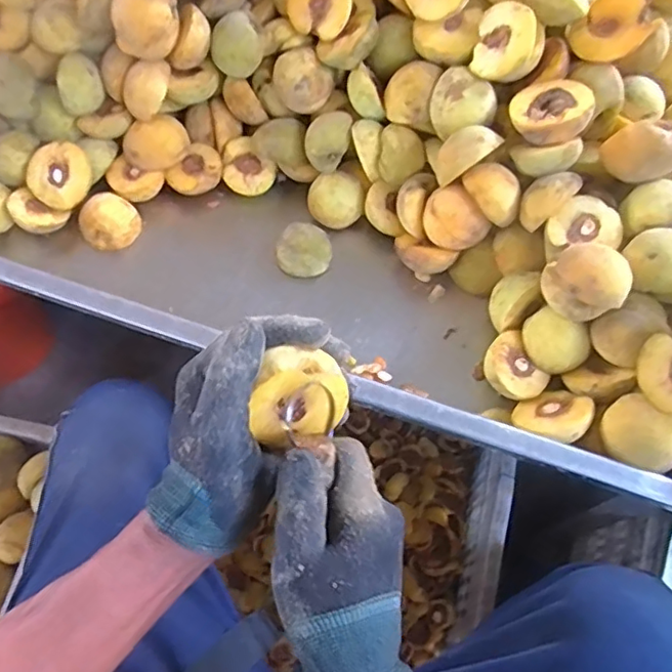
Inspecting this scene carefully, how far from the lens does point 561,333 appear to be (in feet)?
1.740

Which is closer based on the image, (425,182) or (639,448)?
(639,448)

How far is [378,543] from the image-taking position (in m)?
0.326

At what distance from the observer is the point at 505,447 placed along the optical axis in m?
0.500

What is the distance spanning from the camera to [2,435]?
0.710 metres

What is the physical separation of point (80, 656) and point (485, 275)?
47.0 cm

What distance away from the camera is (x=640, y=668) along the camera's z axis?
1.274ft

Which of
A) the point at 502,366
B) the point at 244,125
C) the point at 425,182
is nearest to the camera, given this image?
the point at 502,366

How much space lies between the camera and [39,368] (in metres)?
1.037

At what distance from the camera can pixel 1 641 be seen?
32.6 cm

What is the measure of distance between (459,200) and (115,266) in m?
0.396

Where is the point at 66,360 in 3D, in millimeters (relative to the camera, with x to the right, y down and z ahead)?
(-472, 42, 1051)

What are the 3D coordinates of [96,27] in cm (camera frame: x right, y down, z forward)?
(-24.2, -31.3, 60.9)

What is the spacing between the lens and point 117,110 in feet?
2.199

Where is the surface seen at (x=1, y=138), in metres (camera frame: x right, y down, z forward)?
(-0.368, -0.217, 0.661)

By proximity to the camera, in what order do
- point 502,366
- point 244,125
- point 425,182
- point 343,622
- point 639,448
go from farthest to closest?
point 244,125, point 425,182, point 502,366, point 639,448, point 343,622

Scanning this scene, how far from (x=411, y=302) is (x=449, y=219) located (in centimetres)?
10.0

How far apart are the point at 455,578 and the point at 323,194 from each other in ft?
1.593

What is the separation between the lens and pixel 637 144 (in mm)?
520

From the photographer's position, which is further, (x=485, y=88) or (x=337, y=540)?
(x=485, y=88)

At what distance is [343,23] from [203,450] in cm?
46.9

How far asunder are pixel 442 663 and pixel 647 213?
16.11 inches
